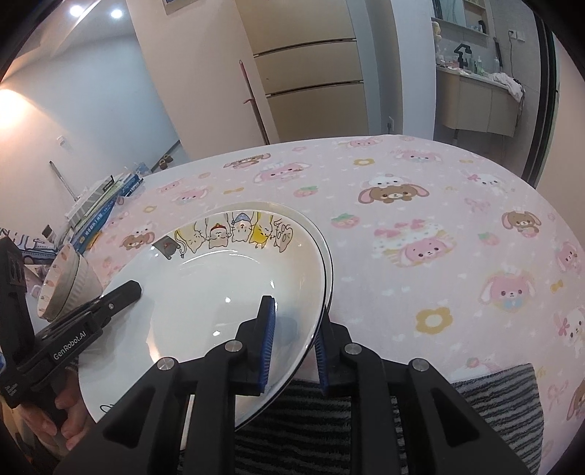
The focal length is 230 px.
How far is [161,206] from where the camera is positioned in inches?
15.02

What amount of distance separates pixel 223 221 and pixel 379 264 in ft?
0.51

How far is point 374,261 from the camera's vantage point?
208 mm

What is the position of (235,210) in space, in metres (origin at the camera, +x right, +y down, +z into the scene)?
(-0.051, -0.033, 0.198)

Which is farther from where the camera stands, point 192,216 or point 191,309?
point 192,216

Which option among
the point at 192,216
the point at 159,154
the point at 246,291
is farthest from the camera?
the point at 159,154

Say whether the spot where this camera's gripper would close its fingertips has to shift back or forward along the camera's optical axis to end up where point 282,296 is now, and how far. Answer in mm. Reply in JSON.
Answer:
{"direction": "forward", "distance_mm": 20}

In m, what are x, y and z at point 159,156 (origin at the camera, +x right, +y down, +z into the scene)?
(-2.023, -1.372, 2.803)

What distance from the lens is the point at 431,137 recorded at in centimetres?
112.5

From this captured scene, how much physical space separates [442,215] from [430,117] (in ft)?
4.24

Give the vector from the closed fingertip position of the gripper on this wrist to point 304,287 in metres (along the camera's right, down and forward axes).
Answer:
(0.006, -0.012, 0.007)

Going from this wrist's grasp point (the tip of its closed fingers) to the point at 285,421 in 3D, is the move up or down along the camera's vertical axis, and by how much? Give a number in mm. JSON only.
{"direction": "down", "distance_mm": 76}

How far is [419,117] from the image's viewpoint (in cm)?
104.0

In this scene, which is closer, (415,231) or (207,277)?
(207,277)

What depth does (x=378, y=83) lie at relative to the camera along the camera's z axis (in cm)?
124.1

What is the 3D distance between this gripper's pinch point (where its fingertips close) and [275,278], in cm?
3.8

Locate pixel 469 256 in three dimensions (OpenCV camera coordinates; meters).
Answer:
(0.186, 0.010, 0.182)

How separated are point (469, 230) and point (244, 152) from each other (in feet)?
1.44

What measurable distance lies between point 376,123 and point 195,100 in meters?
1.43

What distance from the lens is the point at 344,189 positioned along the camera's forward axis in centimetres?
29.1

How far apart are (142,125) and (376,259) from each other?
11.654 ft

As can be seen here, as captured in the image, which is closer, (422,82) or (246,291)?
(246,291)

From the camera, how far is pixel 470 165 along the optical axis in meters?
0.28

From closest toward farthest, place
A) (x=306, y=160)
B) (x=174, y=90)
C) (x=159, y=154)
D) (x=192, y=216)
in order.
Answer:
(x=192, y=216) → (x=306, y=160) → (x=174, y=90) → (x=159, y=154)

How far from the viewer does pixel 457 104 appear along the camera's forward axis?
2.923 feet

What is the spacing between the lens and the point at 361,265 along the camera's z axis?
20.8 centimetres

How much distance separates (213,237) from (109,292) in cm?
12.2
